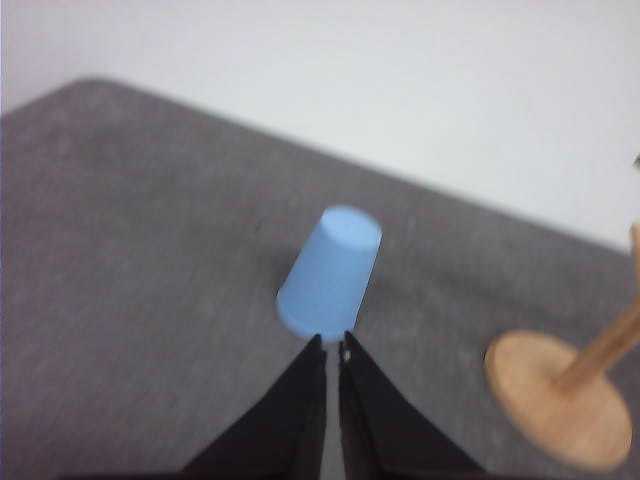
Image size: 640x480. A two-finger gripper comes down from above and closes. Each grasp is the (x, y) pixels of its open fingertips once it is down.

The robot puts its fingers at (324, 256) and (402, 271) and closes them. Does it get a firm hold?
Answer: No

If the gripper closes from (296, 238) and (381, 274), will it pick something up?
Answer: Yes

